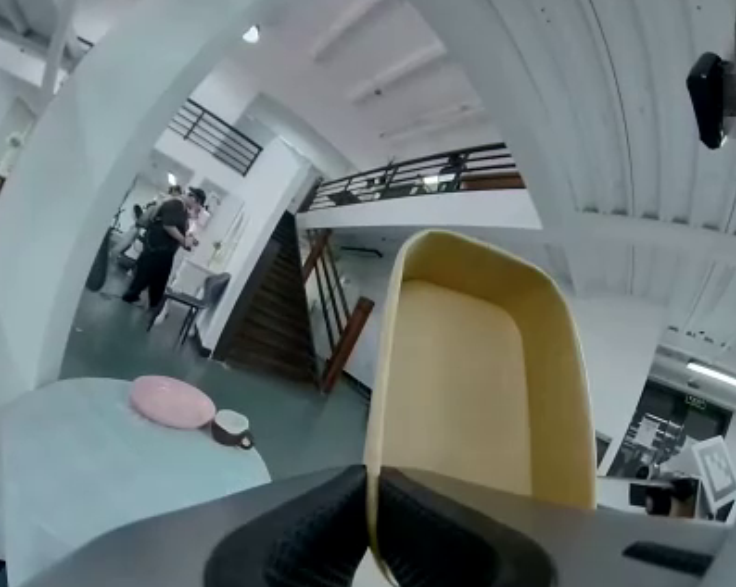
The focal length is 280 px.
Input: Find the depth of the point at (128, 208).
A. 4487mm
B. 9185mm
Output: A.
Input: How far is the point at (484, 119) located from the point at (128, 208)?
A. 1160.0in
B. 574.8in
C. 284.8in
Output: C.
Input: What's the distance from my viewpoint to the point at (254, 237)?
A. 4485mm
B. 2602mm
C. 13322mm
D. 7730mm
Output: B.
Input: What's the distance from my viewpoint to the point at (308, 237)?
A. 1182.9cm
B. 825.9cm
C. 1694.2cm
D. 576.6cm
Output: D.
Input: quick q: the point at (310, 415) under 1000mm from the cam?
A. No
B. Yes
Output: A.
